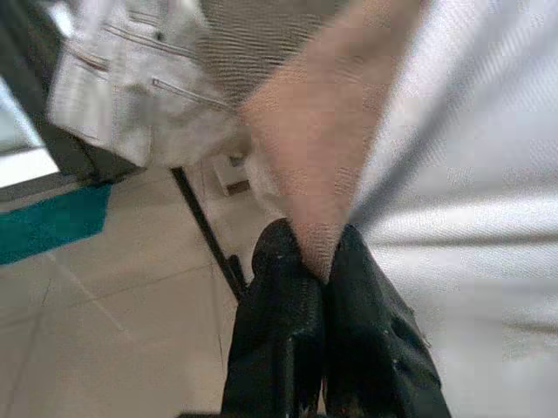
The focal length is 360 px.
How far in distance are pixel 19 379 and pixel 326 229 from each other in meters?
1.177

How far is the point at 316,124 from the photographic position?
79 millimetres

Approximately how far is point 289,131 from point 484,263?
0.195 feet

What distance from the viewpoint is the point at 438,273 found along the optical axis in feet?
0.307

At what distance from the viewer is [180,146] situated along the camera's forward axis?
1.634 feet

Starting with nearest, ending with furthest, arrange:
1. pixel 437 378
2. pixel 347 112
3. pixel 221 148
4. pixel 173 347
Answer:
1. pixel 437 378
2. pixel 347 112
3. pixel 221 148
4. pixel 173 347

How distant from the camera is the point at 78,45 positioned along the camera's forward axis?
0.408 metres

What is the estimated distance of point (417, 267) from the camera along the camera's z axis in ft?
0.311

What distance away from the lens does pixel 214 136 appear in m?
0.502

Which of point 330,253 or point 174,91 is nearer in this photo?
point 330,253

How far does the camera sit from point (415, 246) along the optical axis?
94 millimetres

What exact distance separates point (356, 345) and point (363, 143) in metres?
0.042

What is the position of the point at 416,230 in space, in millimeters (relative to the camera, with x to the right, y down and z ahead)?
(35, 6, 93)

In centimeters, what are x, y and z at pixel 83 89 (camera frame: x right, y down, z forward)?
(-24.3, -14.6, 42.8)

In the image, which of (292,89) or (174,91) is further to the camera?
(174,91)

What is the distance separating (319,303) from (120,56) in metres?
0.434

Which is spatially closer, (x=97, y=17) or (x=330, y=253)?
(x=330, y=253)

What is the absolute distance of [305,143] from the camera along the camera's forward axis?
0.254 feet

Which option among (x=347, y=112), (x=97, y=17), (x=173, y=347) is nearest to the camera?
(x=347, y=112)

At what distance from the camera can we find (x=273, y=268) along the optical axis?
0.066 metres

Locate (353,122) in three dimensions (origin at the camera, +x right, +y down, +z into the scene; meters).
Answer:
(0.017, -0.020, 0.081)

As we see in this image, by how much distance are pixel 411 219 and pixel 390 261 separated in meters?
0.014

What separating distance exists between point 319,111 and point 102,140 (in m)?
0.452
